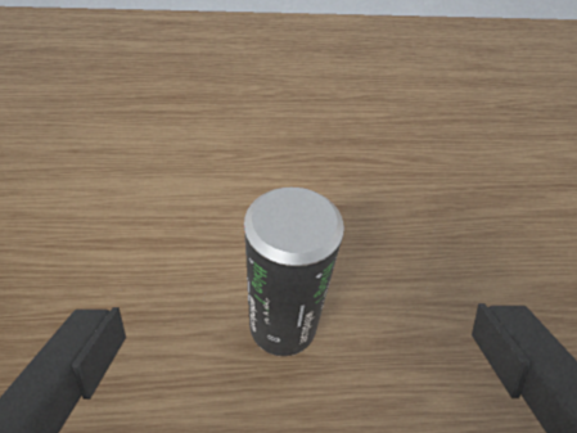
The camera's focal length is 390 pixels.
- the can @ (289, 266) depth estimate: 7.6 in
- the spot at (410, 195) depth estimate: 16.1 in
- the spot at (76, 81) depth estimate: 20.0 in
